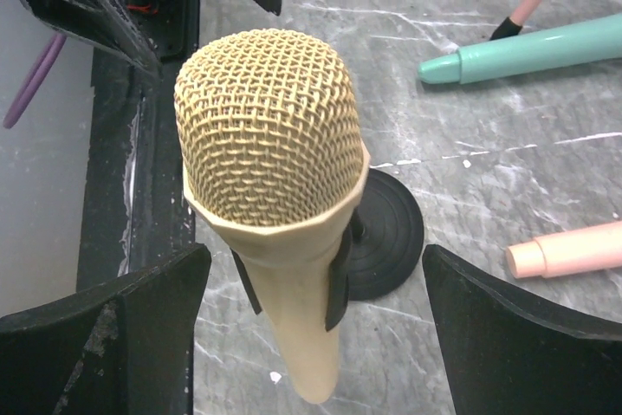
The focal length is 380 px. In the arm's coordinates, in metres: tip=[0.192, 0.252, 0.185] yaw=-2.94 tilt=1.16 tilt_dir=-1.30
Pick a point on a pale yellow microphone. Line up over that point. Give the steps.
Pale yellow microphone: pixel (275, 165)
Going straight down, the gripper lands at: (312, 253)
Offset right in the picture ≈ 0.007 m, after correcting for the viewing angle (in raw pixels, the point is left of the landing spot)
Offset up in the picture ≈ 0.006 m
Picture right, in the arm's axes = (cos(yaw), sin(yaw)) = (cos(-2.94), sin(-2.94)) = (-0.980, -0.200)
Picture up, in the arm's axes = (-sin(yaw), cos(yaw)) = (0.200, -0.980)
Move = offset right × picture right + offset up × picture up = 0.007 × (-0.980, -0.200) + 0.006 × (0.200, -0.980) = (-0.006, -0.007) m
Goal = tip + move = (0.192, 0.252) + (-0.006, -0.007) = (0.186, 0.245) m
Length of the move = √((-0.006)² + (-0.007)²) = 0.009 m
Already lined up (within 0.02 m)? 0.009 < 0.02, so yes
